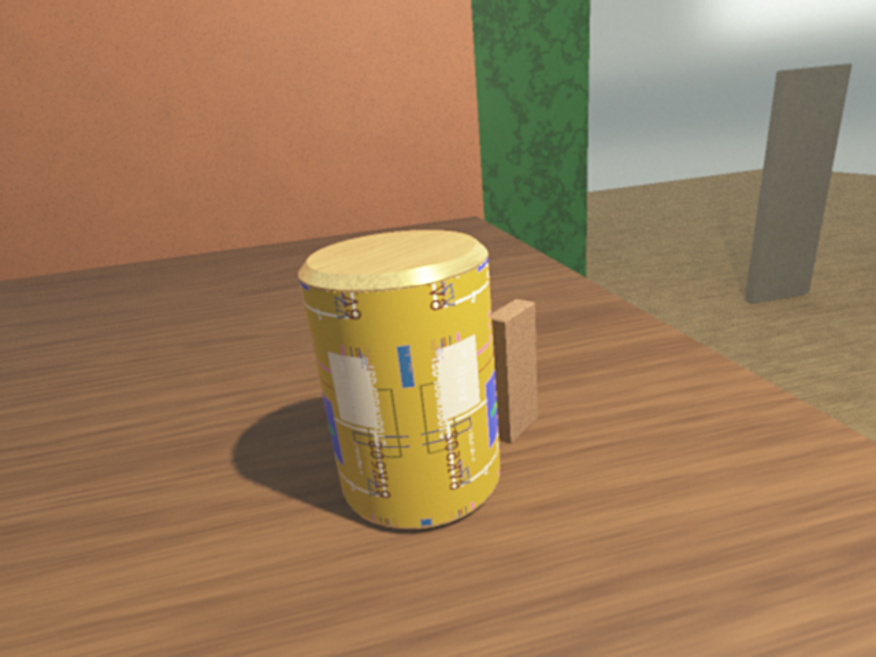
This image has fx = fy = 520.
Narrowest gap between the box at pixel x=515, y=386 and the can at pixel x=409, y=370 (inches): 0.3 inches
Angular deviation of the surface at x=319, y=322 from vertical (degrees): 0 degrees
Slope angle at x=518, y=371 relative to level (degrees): 90 degrees
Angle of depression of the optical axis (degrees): 22 degrees
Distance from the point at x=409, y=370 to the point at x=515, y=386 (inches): 3.5 inches
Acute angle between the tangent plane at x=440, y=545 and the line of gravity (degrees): 90 degrees
